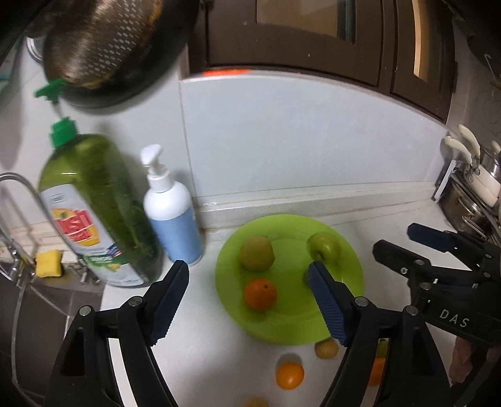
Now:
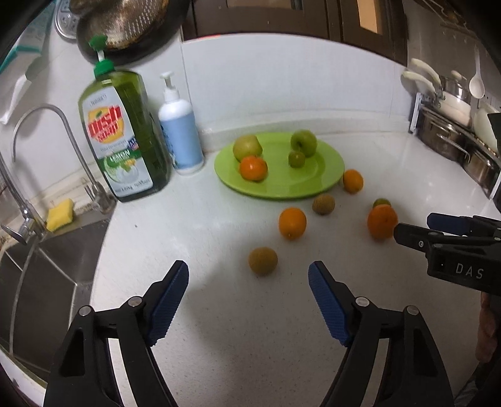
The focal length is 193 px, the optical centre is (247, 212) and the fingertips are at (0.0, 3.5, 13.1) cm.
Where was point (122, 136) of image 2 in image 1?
[99, 243]
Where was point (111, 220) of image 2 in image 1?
[103, 296]
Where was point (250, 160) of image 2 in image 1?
[257, 288]
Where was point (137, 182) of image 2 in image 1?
[126, 280]
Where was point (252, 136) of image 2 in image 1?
[262, 241]
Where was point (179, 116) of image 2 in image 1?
[172, 215]
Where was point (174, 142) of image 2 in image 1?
[166, 242]
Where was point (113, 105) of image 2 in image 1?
[78, 210]
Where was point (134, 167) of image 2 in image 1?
[119, 270]
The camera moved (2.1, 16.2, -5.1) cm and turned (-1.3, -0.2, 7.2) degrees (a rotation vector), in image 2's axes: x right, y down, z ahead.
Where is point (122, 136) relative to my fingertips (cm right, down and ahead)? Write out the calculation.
Match in image 1: (99, 243)
Lens distortion: too large to triangulate
Depth by eye ≈ 22.0 cm
Right of the camera ≈ -18.1 cm
Down from the camera ≈ -11.0 cm
From the fingertips = (right, down, depth) − fingertips = (-18.1, -11.0, 22.0) − (0.0, 3.5, 13.1) = (-18.1, -14.5, 8.9) cm
Between the fingers? no
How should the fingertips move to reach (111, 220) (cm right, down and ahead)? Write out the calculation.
Match in image 1: (103, 296)
Lens distortion: too large to triangulate
Depth by eye ≈ 26.7 cm
Right of the camera ≈ -23.1 cm
Down from the camera ≈ 1.4 cm
From the fingertips = (right, down, depth) − fingertips = (-23.1, 1.4, 26.7) − (0.0, 3.5, 13.1) = (-23.1, -2.1, 13.6) cm
Between the fingers? no
